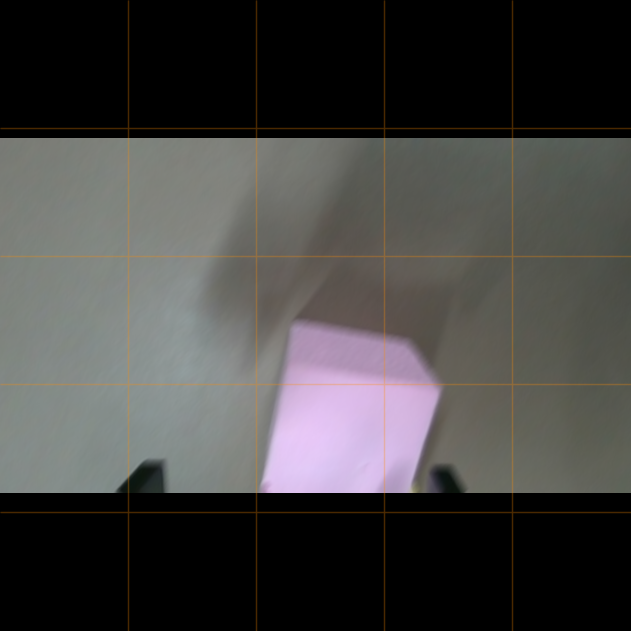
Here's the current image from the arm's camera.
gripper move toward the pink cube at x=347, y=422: right: 0.02 meters, then up: 0.02 meters, then forward: 0.01 meters
